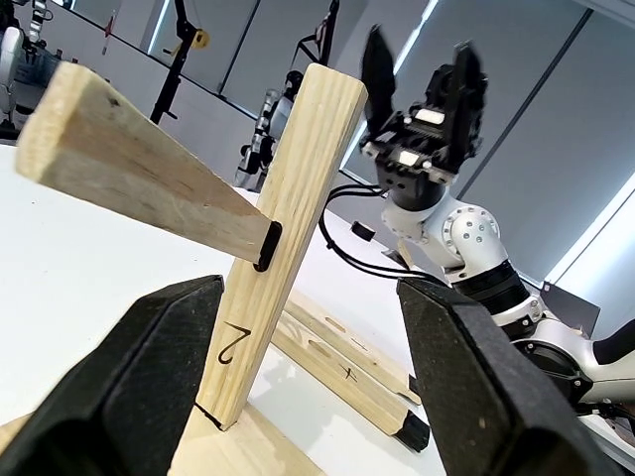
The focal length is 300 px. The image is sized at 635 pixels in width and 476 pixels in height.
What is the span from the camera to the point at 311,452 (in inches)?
9.11

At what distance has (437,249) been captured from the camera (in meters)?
0.32

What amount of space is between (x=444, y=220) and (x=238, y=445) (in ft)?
0.87

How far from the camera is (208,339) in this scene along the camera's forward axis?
91 mm

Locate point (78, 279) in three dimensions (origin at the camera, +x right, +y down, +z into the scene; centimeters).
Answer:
(-20.5, 1.6, 25.9)

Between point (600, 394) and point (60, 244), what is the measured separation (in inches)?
20.88

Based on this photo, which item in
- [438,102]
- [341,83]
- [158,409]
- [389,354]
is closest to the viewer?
[158,409]

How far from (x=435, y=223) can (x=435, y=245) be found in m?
0.03

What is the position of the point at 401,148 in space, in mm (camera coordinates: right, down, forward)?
(69, -92, 249)

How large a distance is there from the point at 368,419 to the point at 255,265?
0.698ft

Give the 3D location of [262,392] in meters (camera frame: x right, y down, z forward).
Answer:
(-0.047, 0.114, 0.259)

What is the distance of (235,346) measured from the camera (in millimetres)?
200

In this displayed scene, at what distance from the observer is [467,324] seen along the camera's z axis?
64 millimetres

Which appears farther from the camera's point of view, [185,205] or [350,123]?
[350,123]

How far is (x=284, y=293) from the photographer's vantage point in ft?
0.64

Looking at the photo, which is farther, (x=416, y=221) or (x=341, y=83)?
(x=416, y=221)

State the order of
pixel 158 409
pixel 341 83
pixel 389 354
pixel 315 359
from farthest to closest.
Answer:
pixel 389 354
pixel 315 359
pixel 341 83
pixel 158 409

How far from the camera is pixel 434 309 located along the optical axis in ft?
0.24

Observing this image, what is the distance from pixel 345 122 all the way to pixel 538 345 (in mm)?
285

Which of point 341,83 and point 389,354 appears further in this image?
point 389,354

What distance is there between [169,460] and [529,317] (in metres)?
0.34

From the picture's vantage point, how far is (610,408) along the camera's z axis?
0.28m

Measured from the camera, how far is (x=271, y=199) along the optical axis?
188 mm
